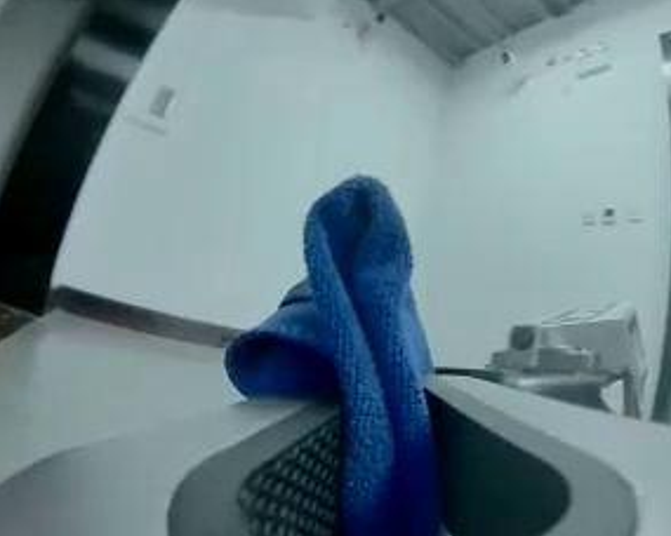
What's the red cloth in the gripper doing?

The cloth is blue, not red, and it is pinched between the gripper's jaws.

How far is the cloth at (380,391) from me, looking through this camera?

0.3ft

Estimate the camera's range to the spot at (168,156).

7.2ft

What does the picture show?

A gripper's jaws hold a folded blue cloth in a white-walled room, with some boxy items on a stand in the background.

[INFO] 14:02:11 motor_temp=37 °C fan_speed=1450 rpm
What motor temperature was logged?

The logged motor temperature was 37 °C.

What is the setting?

It is an indoor room with plain white walls.

